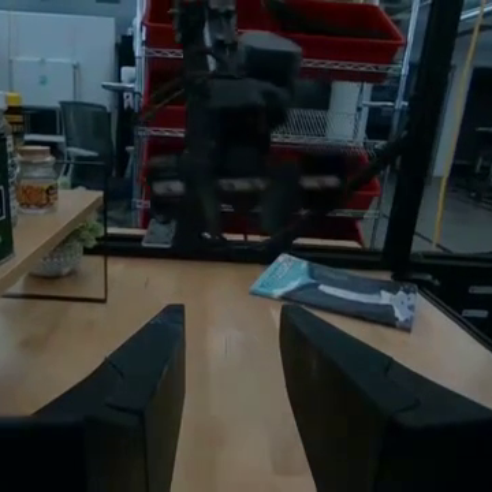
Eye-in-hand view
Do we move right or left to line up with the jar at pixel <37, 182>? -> Left.
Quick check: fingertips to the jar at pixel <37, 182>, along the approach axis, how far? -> 30.3 centimeters.
